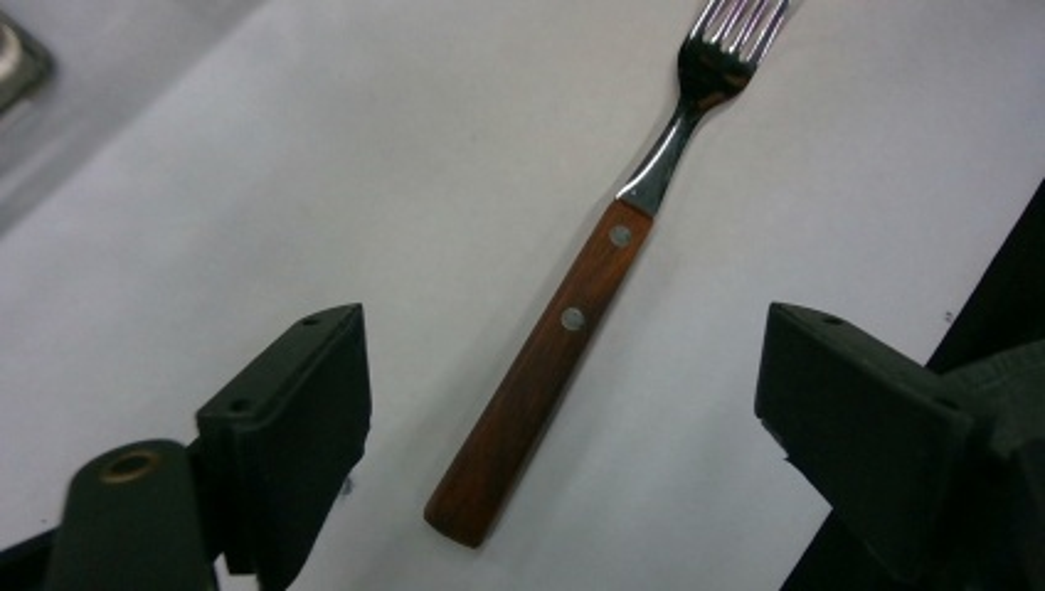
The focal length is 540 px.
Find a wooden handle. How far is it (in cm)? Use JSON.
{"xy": [474, 491], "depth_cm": 13.2}
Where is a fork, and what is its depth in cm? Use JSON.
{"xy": [730, 35], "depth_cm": 17.2}
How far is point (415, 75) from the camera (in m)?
0.162
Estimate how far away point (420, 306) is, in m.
0.148
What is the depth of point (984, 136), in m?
0.172
